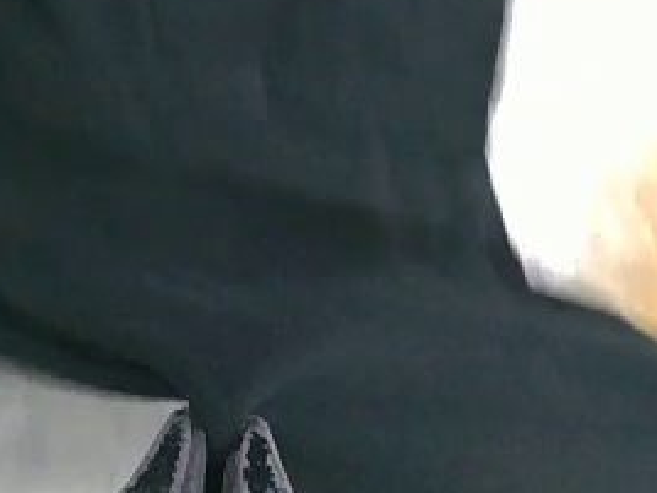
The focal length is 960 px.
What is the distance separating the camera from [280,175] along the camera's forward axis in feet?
1.080

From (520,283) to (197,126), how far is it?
0.193 meters

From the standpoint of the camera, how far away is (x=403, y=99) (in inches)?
14.89

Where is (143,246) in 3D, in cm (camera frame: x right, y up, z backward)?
(-5.8, 0.0, -29.8)

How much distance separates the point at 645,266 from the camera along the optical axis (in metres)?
0.540

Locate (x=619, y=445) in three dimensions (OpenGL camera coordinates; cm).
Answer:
(8.6, -5.9, -28.7)

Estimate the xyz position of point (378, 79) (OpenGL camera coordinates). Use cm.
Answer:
(1.8, 6.2, -36.7)

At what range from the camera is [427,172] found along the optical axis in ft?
1.282

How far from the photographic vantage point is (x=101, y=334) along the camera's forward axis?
0.899ft

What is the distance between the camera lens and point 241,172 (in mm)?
318

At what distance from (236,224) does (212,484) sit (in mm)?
211

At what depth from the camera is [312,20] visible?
34.4 centimetres

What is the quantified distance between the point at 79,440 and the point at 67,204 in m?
0.075

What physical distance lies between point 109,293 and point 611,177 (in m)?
0.314

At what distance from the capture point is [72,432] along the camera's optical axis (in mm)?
295

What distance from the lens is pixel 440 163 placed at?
0.398 meters
